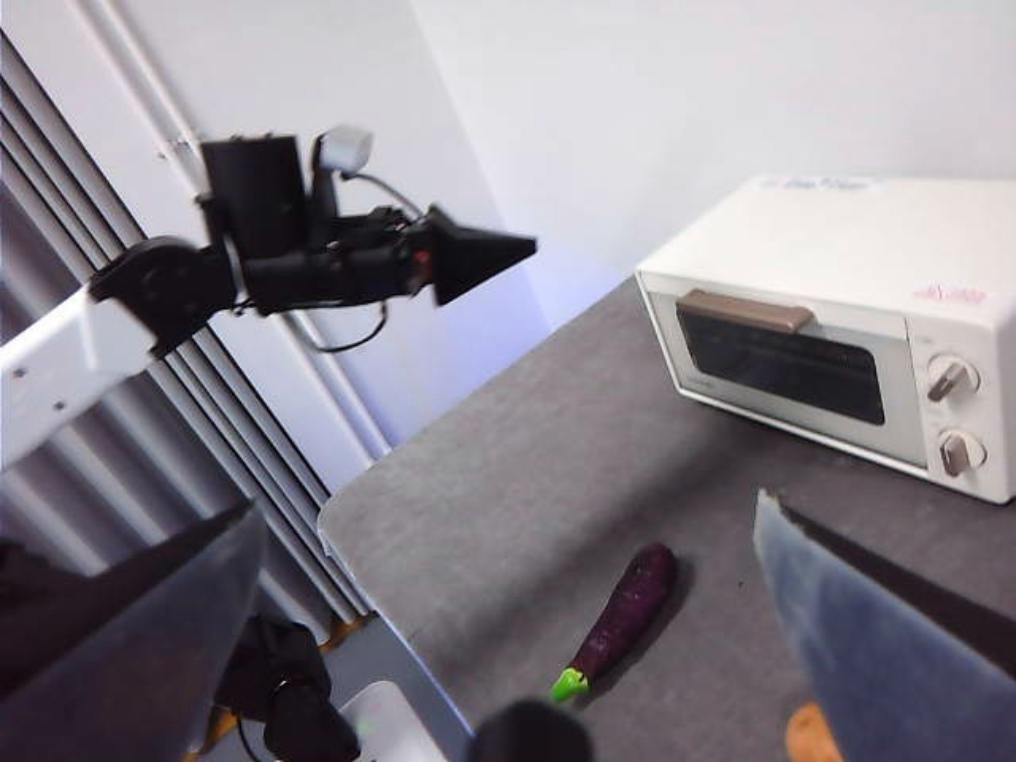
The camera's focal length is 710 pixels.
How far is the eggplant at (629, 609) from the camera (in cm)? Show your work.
Actual size ≈ 14.6 cm
Opposite edges: (579, 692), (667, 549)
Apparent size = √((667 - 579)² + (692 - 549)²) = 168 px
Distance = focal length × actual size / apparent size = 710 × 14.6 / 168 = 61.7 cm
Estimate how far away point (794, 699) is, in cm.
53.8
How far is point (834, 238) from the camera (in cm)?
64.5
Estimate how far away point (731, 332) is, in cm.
71.1
